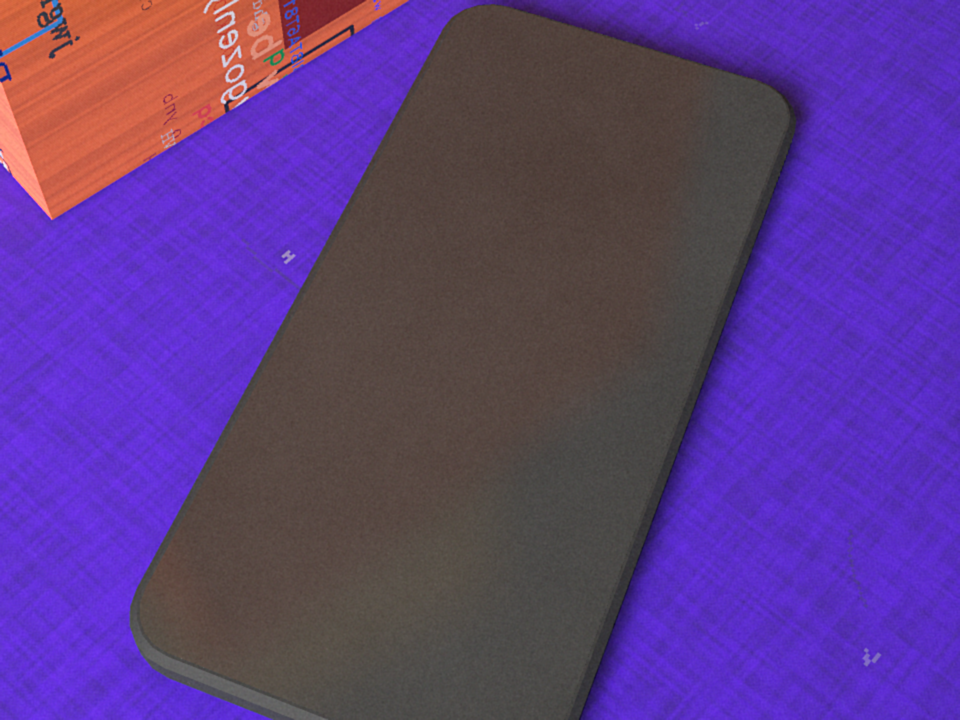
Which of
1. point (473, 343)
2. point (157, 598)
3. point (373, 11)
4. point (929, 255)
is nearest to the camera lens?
point (157, 598)

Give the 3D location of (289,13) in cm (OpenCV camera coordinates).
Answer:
(-3.8, -7.0, 31.1)

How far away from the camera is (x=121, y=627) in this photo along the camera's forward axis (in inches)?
10.28

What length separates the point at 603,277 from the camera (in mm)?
290

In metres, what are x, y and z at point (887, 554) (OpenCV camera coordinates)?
(0.071, 0.034, 0.270)

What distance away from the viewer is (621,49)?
1.048 ft

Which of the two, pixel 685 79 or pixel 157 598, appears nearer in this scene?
pixel 157 598

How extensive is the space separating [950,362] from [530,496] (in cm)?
8.7

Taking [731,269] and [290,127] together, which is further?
[290,127]

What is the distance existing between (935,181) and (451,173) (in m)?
0.098

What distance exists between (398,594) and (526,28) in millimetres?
129

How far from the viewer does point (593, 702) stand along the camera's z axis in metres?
0.255

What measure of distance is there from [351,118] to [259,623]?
0.115 m

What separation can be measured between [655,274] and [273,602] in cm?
9.4

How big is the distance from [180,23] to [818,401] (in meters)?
0.139

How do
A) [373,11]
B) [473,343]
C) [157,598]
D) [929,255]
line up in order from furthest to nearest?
[373,11]
[929,255]
[473,343]
[157,598]

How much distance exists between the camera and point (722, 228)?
0.296m

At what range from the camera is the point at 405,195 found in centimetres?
29.9

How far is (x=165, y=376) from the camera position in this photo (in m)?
0.287

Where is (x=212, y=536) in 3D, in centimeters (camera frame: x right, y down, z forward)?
(-4.5, 3.0, 26.1)

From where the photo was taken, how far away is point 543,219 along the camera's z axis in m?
0.297

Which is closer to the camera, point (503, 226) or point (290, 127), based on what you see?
point (503, 226)

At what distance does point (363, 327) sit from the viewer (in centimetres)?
28.3
